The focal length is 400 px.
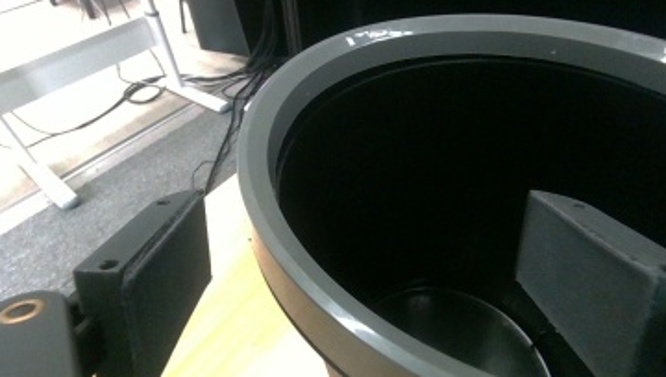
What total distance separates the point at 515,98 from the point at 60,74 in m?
1.860

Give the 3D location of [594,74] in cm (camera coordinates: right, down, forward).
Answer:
(15.8, -6.9, 24.4)

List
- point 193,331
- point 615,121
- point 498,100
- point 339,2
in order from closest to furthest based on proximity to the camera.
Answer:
point 615,121 < point 498,100 < point 193,331 < point 339,2

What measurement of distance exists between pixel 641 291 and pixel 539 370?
322mm

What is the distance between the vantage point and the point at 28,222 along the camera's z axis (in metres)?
1.438

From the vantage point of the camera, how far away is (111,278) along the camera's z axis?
64 millimetres

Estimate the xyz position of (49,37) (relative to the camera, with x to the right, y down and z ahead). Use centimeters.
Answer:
(-185.7, -98.6, 259.0)

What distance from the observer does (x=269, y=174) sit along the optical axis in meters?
0.161

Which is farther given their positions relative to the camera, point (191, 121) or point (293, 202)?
point (191, 121)

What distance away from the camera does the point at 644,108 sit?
232 mm

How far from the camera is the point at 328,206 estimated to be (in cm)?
27.6

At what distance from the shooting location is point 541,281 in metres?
0.094

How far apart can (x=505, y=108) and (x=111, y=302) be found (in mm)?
272

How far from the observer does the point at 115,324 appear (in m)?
0.067

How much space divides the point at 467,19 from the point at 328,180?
0.458 ft

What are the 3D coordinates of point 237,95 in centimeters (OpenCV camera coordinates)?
(-46.8, -45.8, 196.8)

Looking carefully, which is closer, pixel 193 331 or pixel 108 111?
pixel 193 331

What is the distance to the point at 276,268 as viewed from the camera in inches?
4.82

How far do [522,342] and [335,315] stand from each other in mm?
327

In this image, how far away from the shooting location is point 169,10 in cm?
286.7

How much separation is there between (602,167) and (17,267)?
1615mm

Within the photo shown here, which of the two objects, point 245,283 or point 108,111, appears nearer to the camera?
point 245,283

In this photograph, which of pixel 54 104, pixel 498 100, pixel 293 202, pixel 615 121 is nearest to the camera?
pixel 293 202
